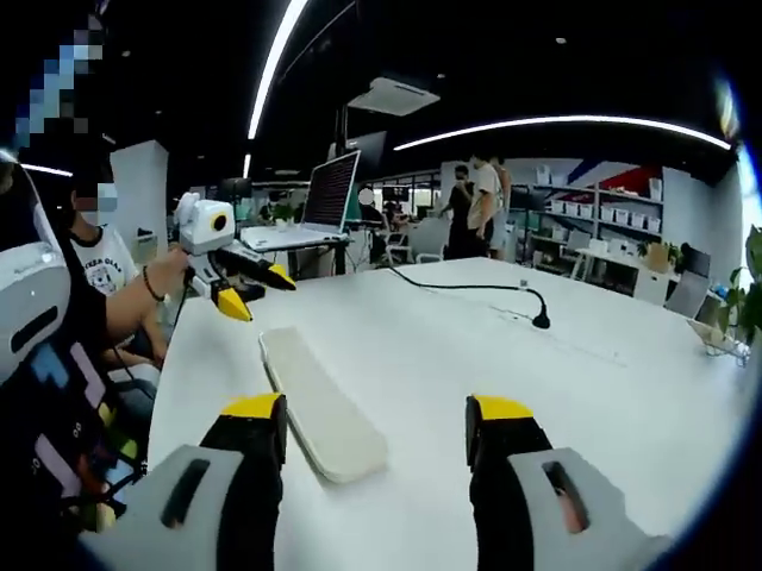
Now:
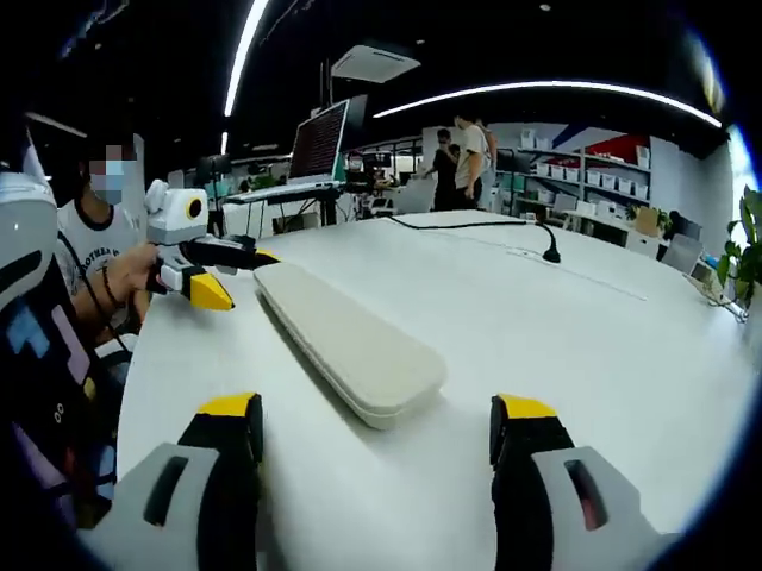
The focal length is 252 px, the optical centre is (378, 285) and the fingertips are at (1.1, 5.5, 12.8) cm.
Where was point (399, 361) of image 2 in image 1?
[349, 439]
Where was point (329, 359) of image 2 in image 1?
[301, 429]
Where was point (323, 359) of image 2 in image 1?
[298, 425]
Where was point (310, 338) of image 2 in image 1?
[290, 405]
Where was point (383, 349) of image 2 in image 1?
[341, 427]
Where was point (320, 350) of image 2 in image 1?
[296, 420]
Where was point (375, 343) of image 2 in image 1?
[336, 421]
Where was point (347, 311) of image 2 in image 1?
[321, 389]
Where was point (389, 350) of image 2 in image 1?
[344, 429]
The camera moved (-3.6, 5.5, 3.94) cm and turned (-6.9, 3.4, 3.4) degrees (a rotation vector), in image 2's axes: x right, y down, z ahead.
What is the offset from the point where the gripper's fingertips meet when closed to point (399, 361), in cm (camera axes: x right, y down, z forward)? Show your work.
In image 1: (349, 439)
Lens distortion: too large to triangulate
Estimated depth ≈ 13.2 cm
Right of the camera ≈ 1.2 cm
Down from the camera ≈ 4.1 cm
From the fingertips = (right, down, depth) - fingertips = (1.2, 4.1, 13.2) - (1.1, 5.5, 12.8) = (0.1, -1.4, 0.4) cm
Between the fingers? maybe
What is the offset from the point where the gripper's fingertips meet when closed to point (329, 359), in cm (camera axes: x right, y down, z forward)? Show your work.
In image 1: (301, 429)
Lens distortion: too large to triangulate
Estimated depth ≈ 13.3 cm
Right of the camera ≈ -2.7 cm
Down from the camera ≈ 4.1 cm
From the fingertips = (right, down, depth) - fingertips = (-2.7, 4.1, 13.3) - (1.1, 5.5, 12.8) = (-3.8, -1.4, 0.5) cm
Between the fingers? maybe
